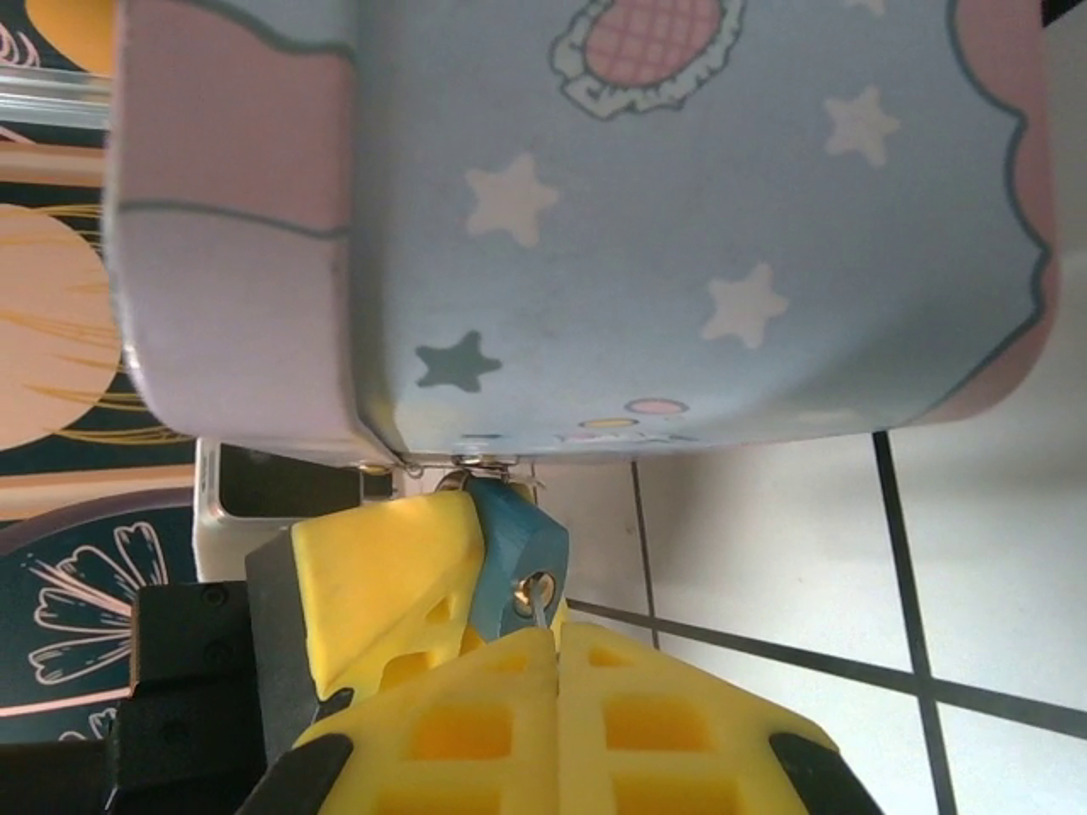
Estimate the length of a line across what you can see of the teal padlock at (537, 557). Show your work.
Real size ~ 1.4 cm
Endpoints: (484, 559), (567, 556)
Apparent size = sqrt((567 - 484)**2 + (559 - 556)**2) = 83 px
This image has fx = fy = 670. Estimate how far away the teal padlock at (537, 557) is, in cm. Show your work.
Distance = focal length * real size / apparent size = 670 * 1.4 / 83 = 11.3 cm
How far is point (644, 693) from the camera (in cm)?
7.1
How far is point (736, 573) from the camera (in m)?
0.169
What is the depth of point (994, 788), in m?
0.107
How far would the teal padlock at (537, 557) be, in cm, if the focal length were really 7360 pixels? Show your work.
Distance = focal length * real size / apparent size = 7360 * 1.4 / 83 = 124.1 cm
